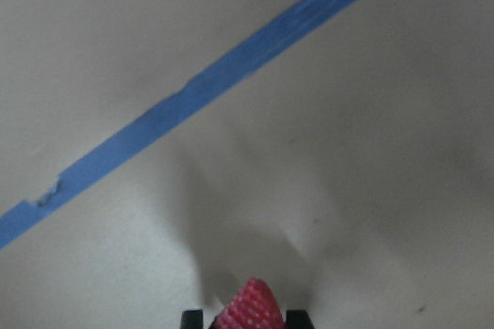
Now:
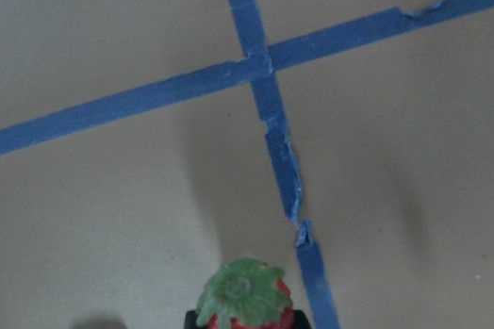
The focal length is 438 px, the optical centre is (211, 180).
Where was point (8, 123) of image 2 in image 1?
out of view
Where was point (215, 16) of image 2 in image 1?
out of view
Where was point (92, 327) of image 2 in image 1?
out of view
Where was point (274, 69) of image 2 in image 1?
out of view
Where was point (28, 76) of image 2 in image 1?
out of view
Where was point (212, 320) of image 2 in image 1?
moved
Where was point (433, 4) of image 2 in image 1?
[51, 189]
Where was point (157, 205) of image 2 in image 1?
out of view
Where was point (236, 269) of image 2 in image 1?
out of view
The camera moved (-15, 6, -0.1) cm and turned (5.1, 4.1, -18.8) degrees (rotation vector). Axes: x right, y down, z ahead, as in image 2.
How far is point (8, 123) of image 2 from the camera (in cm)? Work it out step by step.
Same point in image 1: out of view, so can't triangulate
Depth by eye ≈ 18.0 cm
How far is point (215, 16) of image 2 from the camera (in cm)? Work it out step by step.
Same point in image 1: out of view, so can't triangulate
Depth by eye ≈ 16.6 cm
